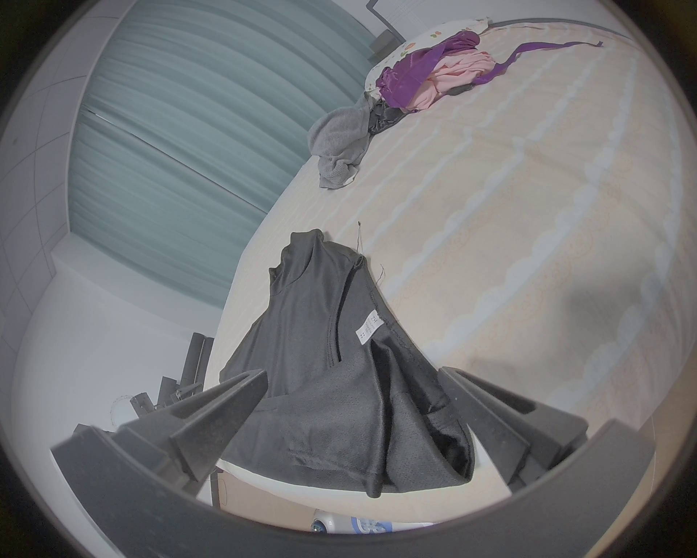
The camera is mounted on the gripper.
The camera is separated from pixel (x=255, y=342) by 0.379 meters.
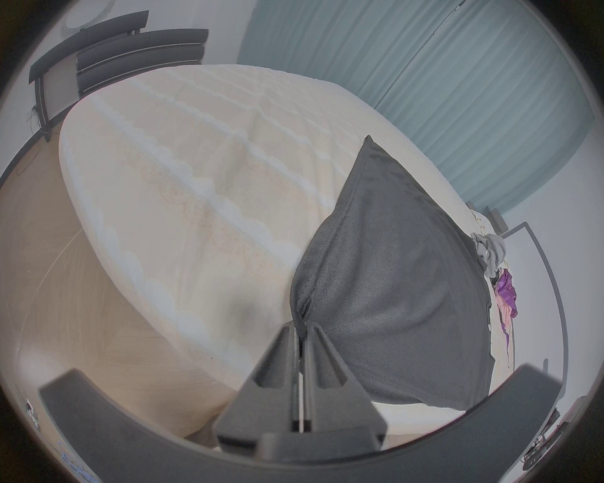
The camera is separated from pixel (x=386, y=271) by 0.151 meters.
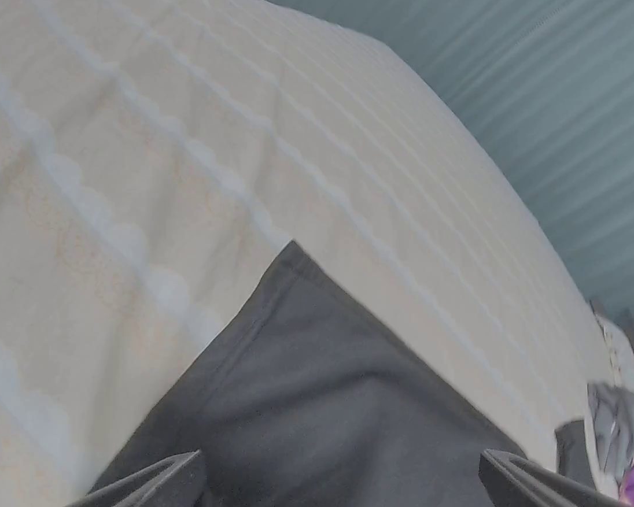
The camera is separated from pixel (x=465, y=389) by 0.207 meters.
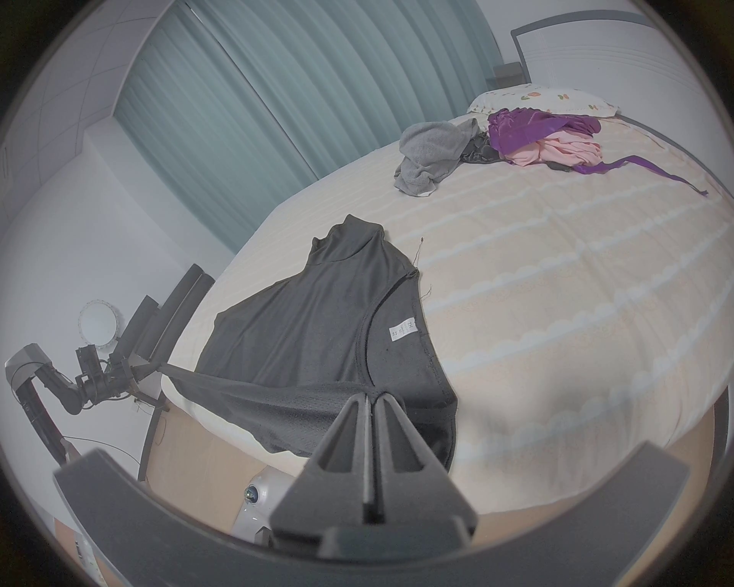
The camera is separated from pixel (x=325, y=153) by 1.379 meters.
